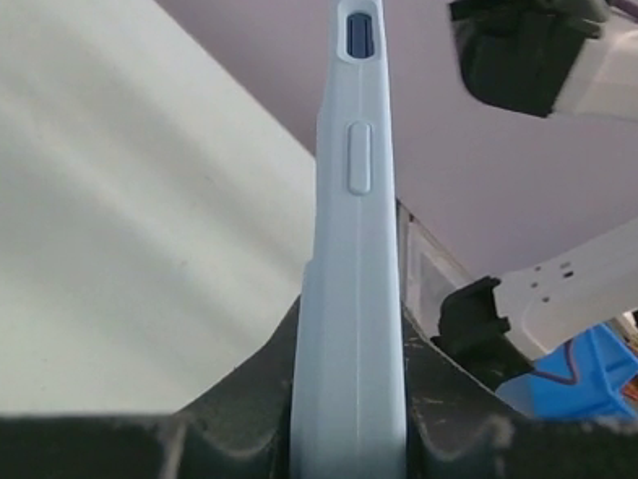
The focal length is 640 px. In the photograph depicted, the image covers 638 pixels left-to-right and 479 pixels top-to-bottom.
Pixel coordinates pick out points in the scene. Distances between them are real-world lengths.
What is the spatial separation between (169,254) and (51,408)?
0.504ft

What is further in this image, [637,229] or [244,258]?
[244,258]

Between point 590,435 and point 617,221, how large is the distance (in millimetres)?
887

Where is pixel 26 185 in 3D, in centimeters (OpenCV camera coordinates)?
(-18.7, -3.5, 41.5)

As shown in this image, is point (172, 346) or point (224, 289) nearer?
point (172, 346)

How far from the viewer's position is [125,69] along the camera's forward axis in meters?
0.549

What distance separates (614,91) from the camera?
348mm

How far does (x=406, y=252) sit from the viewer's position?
0.795 m

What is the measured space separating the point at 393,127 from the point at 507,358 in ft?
1.192

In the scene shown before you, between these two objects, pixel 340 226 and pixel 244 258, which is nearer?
pixel 340 226

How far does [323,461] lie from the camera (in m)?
0.072

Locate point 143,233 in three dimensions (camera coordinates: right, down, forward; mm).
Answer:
(-128, -5, 474)

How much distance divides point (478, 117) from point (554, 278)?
0.318m

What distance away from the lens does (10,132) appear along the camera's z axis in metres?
0.427

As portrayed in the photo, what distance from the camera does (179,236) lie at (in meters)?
0.501

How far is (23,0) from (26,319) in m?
0.266

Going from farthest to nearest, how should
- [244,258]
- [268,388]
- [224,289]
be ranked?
[244,258] → [224,289] → [268,388]

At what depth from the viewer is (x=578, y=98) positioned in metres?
0.349

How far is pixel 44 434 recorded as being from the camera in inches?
1.40

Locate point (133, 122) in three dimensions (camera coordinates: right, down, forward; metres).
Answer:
(-0.151, -0.096, 0.526)

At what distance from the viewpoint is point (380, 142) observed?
0.101m

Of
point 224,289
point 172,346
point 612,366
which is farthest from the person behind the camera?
point 612,366

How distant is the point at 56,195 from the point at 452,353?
38.6cm
